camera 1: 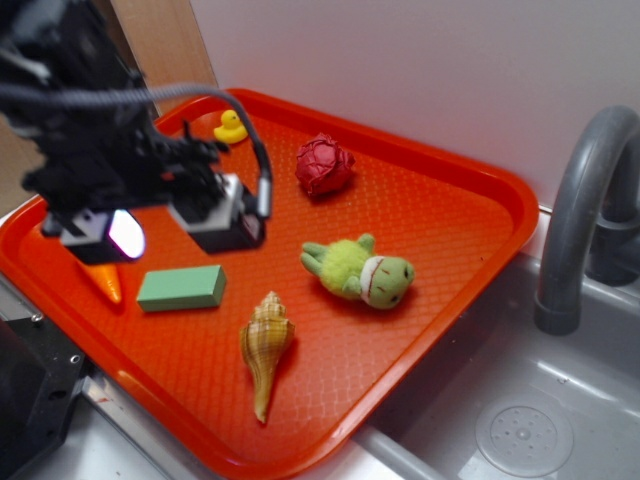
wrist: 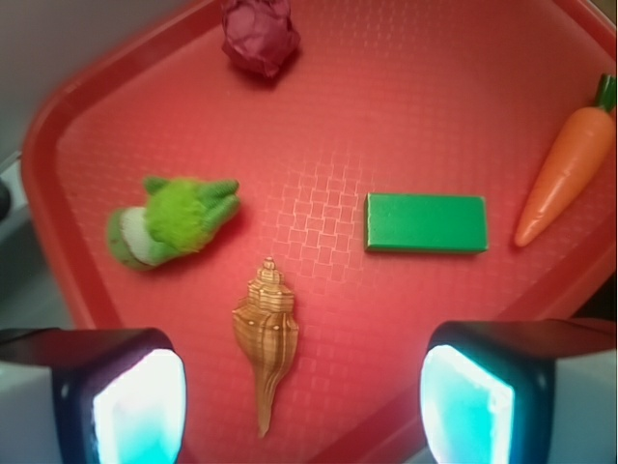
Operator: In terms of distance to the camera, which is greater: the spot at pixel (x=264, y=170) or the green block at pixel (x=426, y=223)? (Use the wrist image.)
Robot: the spot at pixel (x=264, y=170)
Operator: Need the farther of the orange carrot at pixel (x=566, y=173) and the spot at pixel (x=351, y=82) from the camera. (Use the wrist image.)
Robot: the spot at pixel (x=351, y=82)
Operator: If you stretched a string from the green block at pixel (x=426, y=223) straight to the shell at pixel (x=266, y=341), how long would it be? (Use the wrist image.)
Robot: 0.098 metres
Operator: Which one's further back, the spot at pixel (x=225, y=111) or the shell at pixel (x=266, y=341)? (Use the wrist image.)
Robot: the spot at pixel (x=225, y=111)
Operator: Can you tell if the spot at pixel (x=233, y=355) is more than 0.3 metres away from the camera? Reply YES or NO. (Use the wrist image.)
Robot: NO
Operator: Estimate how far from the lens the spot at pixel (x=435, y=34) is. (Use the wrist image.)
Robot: 0.208 metres
